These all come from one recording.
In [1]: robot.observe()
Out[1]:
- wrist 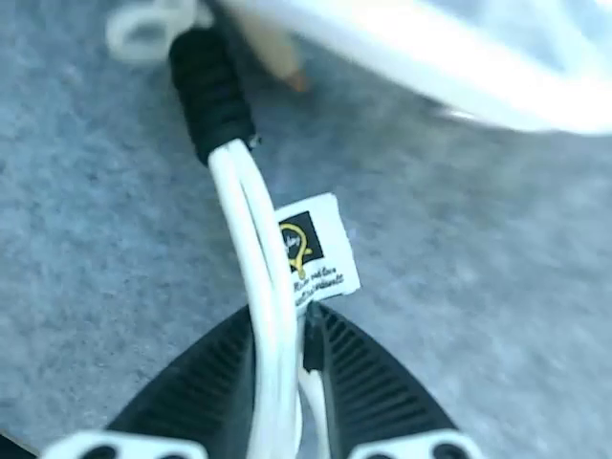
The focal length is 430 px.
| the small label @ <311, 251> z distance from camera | 12.9 cm |
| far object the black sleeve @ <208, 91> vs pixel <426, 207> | Pixel <426, 207> |
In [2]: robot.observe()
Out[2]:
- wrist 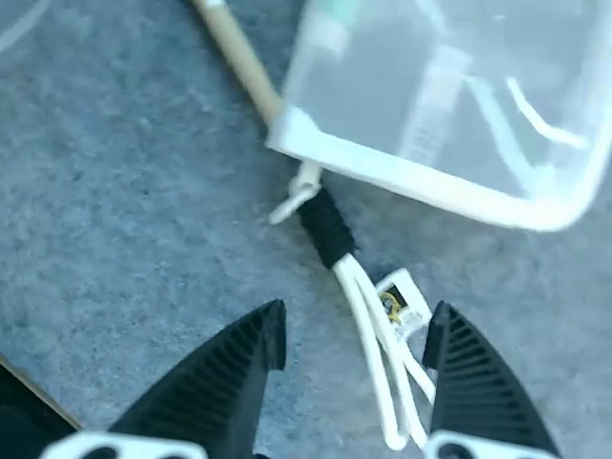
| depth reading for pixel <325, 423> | 20.3 cm |
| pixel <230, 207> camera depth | 19.1 cm |
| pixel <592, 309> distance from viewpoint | 20.2 cm |
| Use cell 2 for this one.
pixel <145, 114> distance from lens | 18.6 cm |
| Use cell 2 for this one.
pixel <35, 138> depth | 18.5 cm |
